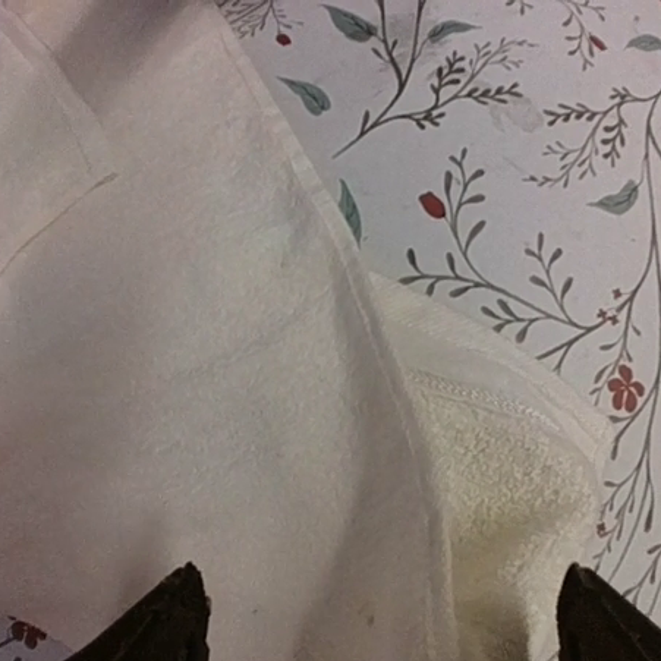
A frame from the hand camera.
The lateral shift required before the jaws line up with the towel seen at (175,377) is 6.9 cm left.
The approach depth from the fingertips to the towel seen at (175,377) is about 7.3 cm.
